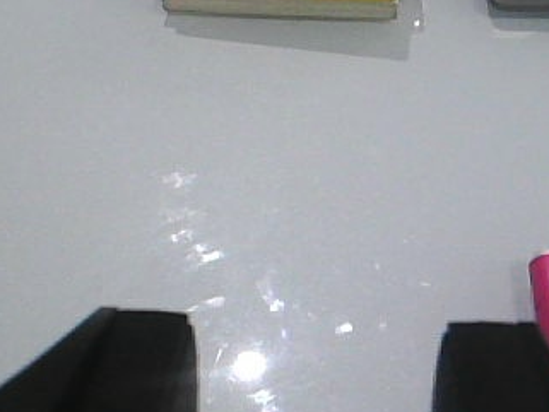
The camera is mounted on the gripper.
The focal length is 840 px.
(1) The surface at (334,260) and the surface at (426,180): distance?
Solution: Approximately 7.5 centimetres.
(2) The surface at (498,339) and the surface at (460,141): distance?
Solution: Approximately 37.3 centimetres.
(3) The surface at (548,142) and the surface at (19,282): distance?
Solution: Approximately 29.1 centimetres.
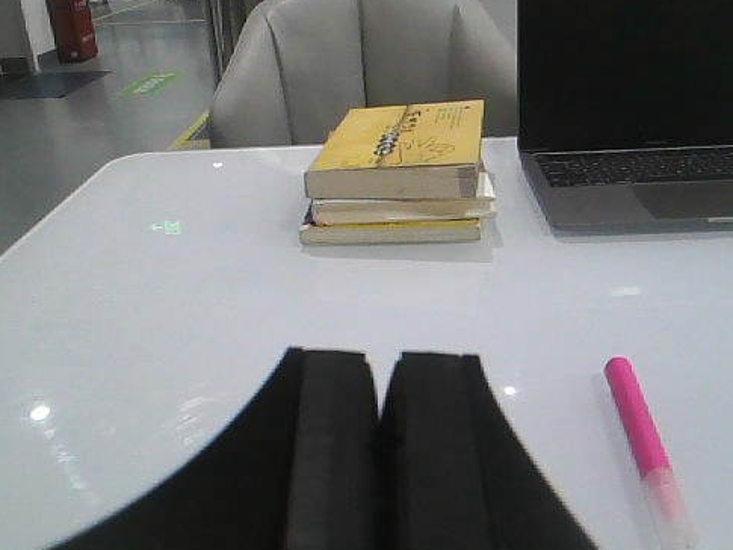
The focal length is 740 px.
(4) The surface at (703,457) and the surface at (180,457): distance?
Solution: Approximately 26.6 centimetres.
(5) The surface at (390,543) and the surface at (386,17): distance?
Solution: Approximately 113.7 centimetres.
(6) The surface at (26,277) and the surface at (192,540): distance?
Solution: Approximately 59.5 centimetres.
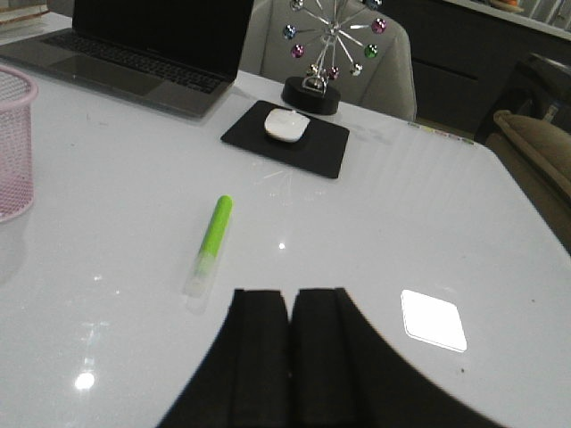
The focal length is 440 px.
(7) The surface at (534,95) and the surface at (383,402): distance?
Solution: Approximately 209.8 centimetres.
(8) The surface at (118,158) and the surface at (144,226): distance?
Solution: Approximately 12.2 centimetres.
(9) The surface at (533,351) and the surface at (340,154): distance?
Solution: Approximately 35.5 centimetres.
